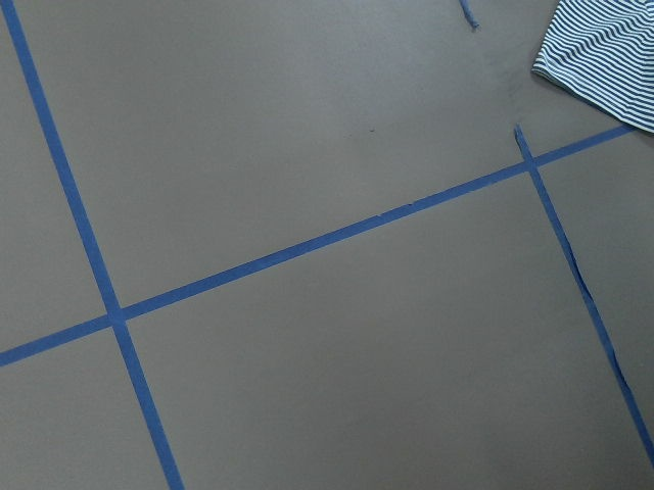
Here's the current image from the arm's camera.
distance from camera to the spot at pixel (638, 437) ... 0.45 meters
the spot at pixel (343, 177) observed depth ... 0.43 meters
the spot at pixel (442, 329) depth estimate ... 0.43 meters
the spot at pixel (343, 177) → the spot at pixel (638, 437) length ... 0.37 meters
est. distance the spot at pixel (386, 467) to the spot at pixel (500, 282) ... 0.19 meters
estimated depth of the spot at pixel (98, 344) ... 0.37 meters
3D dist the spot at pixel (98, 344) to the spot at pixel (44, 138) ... 0.17 meters
